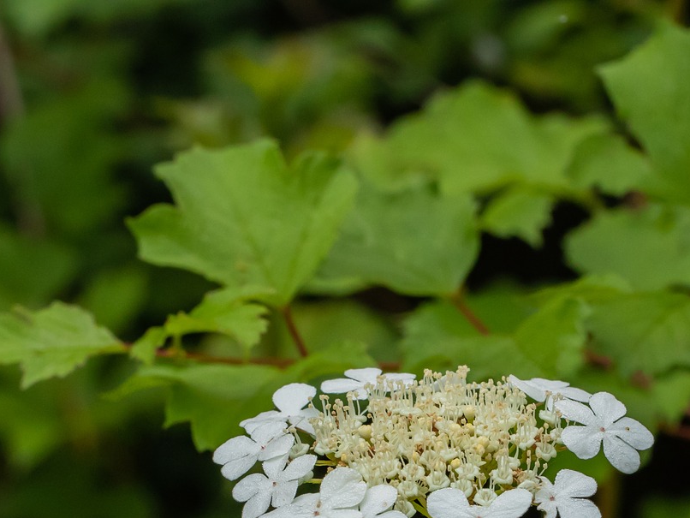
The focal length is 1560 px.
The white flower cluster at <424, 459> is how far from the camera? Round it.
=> about 28cm
